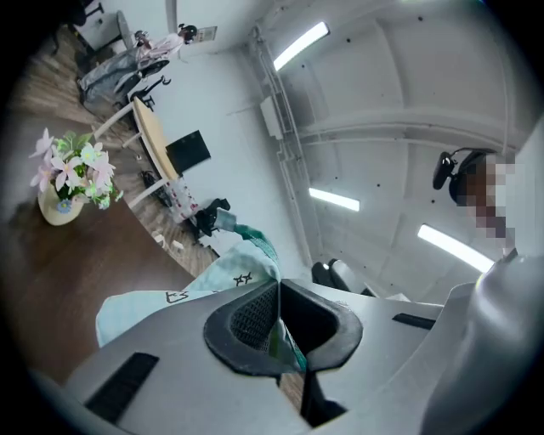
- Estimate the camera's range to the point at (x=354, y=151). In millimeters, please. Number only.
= 2181
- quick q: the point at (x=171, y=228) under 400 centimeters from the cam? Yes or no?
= yes
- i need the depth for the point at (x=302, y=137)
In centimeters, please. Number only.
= 269.3
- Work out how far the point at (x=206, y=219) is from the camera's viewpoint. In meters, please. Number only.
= 2.505
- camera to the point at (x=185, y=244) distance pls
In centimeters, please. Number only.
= 213.1
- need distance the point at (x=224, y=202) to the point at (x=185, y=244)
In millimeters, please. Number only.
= 1268
